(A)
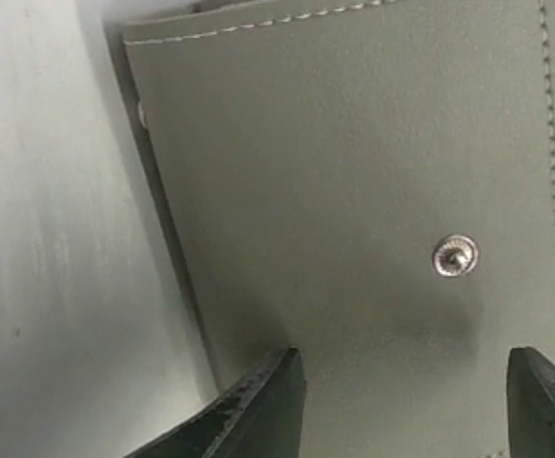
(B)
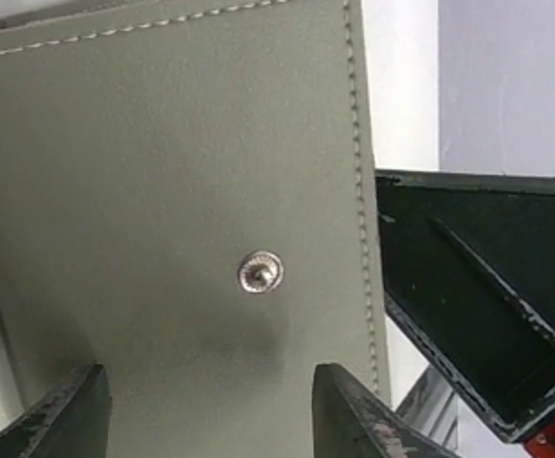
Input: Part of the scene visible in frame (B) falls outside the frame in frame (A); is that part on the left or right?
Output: Right
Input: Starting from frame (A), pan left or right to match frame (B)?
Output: Right
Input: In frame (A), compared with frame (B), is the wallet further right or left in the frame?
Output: Right
